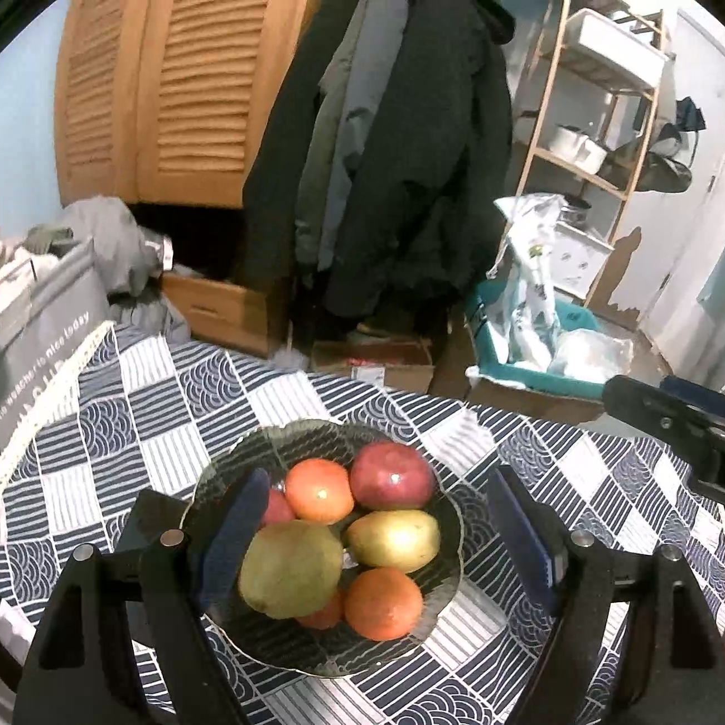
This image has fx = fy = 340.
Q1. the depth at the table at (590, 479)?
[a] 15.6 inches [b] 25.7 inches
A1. a

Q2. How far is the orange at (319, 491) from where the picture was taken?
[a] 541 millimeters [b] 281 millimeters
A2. b

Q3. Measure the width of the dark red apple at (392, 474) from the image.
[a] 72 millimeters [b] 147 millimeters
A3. a

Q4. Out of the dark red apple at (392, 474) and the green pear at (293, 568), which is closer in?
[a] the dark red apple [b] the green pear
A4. b

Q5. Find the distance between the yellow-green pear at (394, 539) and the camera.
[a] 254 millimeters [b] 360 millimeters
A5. a

